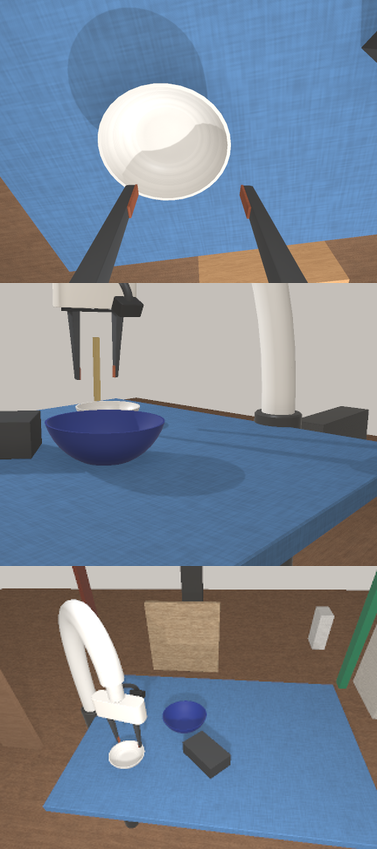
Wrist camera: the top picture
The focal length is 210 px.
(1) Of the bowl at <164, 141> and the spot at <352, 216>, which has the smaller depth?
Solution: The bowl at <164, 141> is closer.
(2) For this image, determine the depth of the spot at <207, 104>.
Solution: Its depth is about 17.2 cm.
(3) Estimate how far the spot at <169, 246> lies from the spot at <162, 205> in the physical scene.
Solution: Best guess: 7.8 cm.
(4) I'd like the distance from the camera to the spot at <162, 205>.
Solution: Looks like 26.2 cm.
